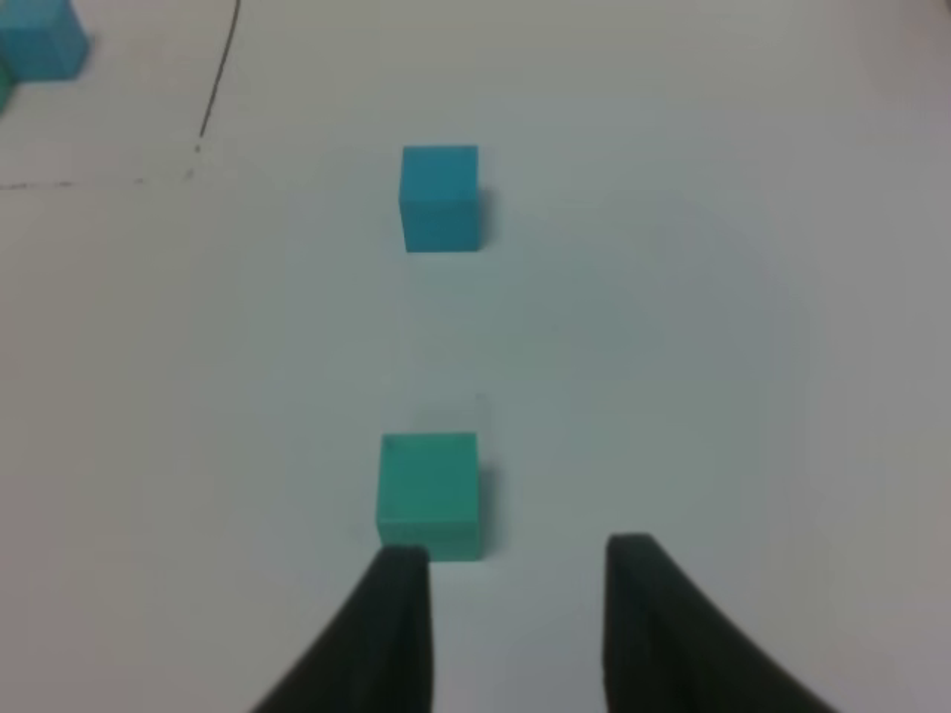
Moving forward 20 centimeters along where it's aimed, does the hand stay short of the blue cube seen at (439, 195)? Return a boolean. true
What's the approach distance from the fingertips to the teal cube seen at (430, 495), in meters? About 0.207 meters along the axis.
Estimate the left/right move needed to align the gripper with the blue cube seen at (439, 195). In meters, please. Should be 0.020 meters left.
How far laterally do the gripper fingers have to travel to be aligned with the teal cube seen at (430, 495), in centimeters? 2.1 centimeters left to line up with the teal cube seen at (430, 495).
